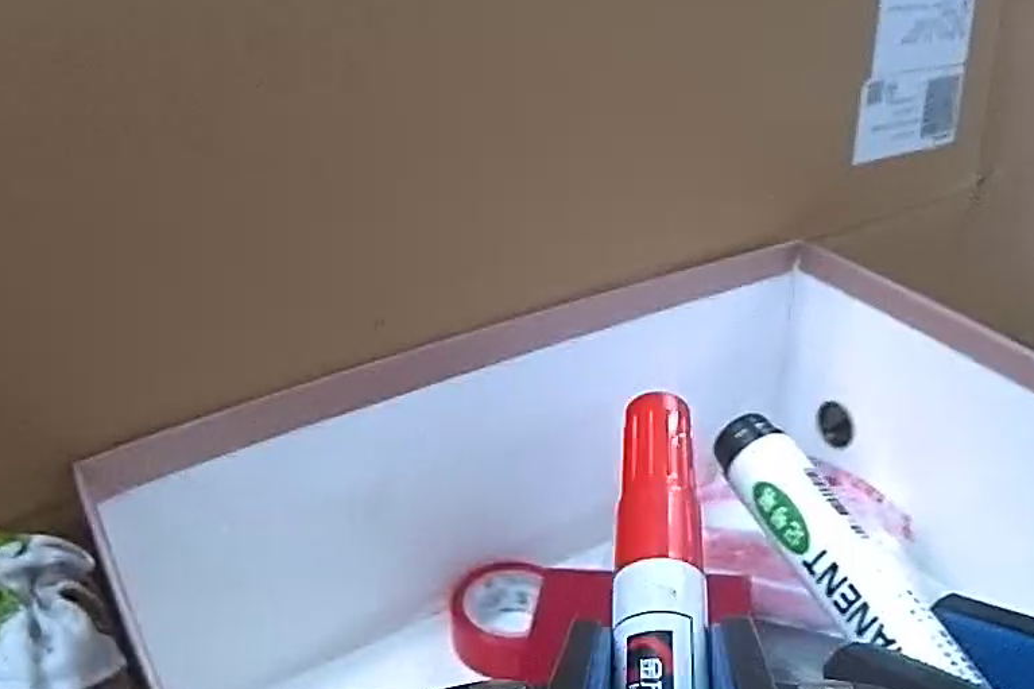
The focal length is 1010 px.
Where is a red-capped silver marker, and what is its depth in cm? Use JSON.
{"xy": [657, 569], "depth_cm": 15.8}
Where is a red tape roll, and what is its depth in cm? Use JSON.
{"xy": [499, 610], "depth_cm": 37.0}
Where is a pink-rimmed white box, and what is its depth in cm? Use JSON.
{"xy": [371, 488], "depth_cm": 33.7}
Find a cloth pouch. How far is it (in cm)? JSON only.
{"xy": [27, 677], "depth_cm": 23.0}
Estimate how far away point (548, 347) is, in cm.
36.3
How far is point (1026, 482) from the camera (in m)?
0.365
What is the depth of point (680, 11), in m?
0.335
